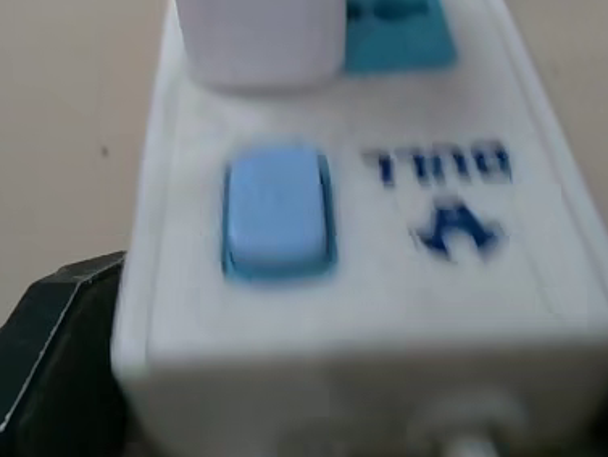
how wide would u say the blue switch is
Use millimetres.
13mm
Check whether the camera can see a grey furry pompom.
no
